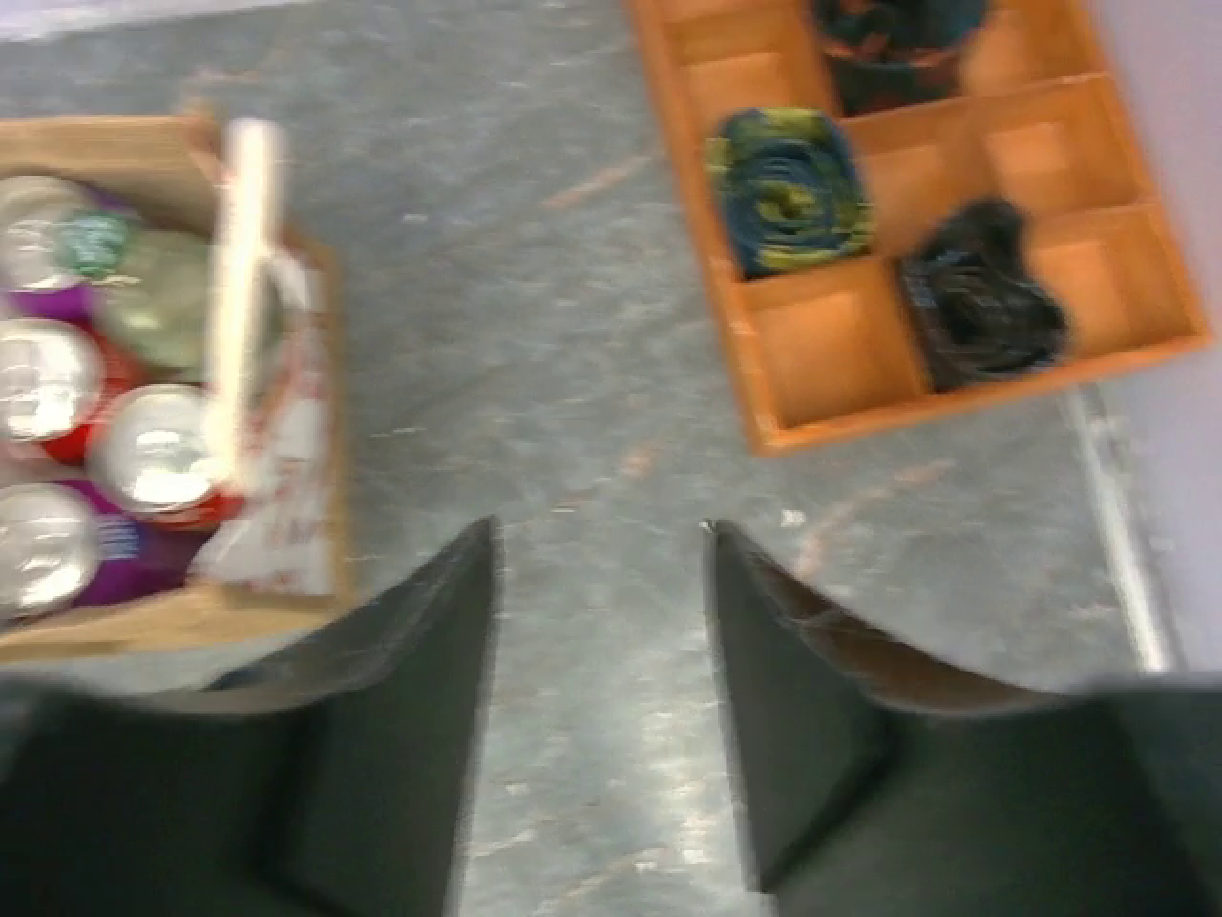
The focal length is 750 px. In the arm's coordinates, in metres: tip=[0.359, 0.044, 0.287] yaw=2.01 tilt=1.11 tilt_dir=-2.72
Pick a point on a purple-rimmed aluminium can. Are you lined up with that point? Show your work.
Purple-rimmed aluminium can: pixel (44, 287)
Going straight down, the gripper lands at: (594, 596)
Error right in the picture ≈ -0.238 m
Error up in the picture ≈ 0.127 m
Picture right, in the arm's axes = (cos(yaw), sin(yaw)) = (cos(2.01), sin(2.01)) = (-0.425, 0.905)
Picture up, in the arm's axes = (-sin(yaw), cos(yaw)) = (-0.905, -0.425)
Move = error right × picture right + error up × picture up = -0.238 × (-0.425, 0.905) + 0.127 × (-0.905, -0.425) = (-0.014, -0.269) m
New position = tip + move = (0.359, 0.044) + (-0.014, -0.269) = (0.345, -0.225) m
Length of the move = √((-0.014)² + (-0.269)²) = 0.269 m
Lined up (within 0.02 m)? 0.269 ≥ 0.02, so no
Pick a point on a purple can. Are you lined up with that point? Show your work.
Purple can: pixel (69, 549)
Going straight down, the gripper lands at: (594, 596)
Error right in the picture ≈ -0.214 m
Error up in the picture ≈ 0.014 m
Picture right, in the arm's axes = (cos(yaw), sin(yaw)) = (cos(2.01), sin(2.01)) = (-0.425, 0.905)
Picture up, in the arm's axes = (-sin(yaw), cos(yaw)) = (-0.905, -0.425)
Move = error right × picture right + error up × picture up = -0.214 × (-0.425, 0.905) + 0.014 × (-0.905, -0.425) = (0.078, -0.200) m
New position = tip + move = (0.359, 0.044) + (0.078, -0.200) = (0.437, -0.156) m
Length of the move = √(0.078² + (-0.200)²) = 0.215 m
Lined up (within 0.02 m)? 0.215 ≥ 0.02, so no
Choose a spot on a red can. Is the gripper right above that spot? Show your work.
Red can: pixel (62, 373)
Going straight down, the gripper lands at: (594, 596)
Error right in the picture ≈ -0.225 m
Error up in the picture ≈ 0.088 m
Picture right, in the arm's axes = (cos(yaw), sin(yaw)) = (cos(2.01), sin(2.01)) = (-0.425, 0.905)
Picture up, in the arm's axes = (-sin(yaw), cos(yaw)) = (-0.905, -0.425)
Move = error right × picture right + error up × picture up = -0.225 × (-0.425, 0.905) + 0.088 × (-0.905, -0.425) = (0.016, -0.241) m
New position = tip + move = (0.359, 0.044) + (0.016, -0.241) = (0.375, -0.197) m
Length of the move = √(0.016² + (-0.241)²) = 0.242 m
Lined up (within 0.02 m)? 0.242 ≥ 0.02, so no
